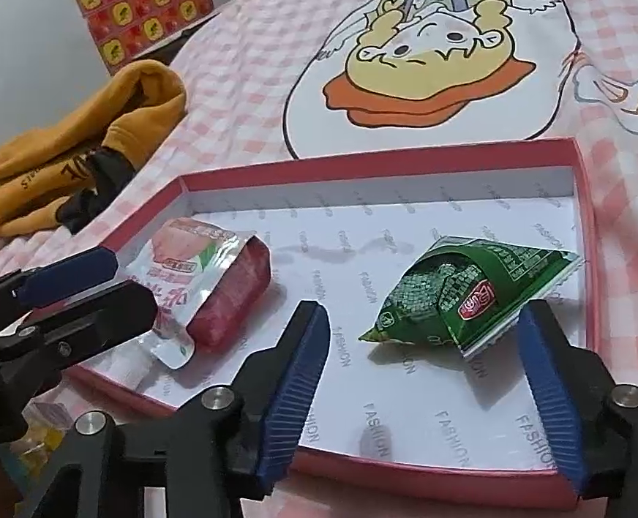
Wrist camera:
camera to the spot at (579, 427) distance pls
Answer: 6.7cm
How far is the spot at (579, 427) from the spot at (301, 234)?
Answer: 21.8cm
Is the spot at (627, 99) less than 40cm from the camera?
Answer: yes
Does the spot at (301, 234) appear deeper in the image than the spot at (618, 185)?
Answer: yes
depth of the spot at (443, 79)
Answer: 33.8cm
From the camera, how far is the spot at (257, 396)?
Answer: 9.0cm
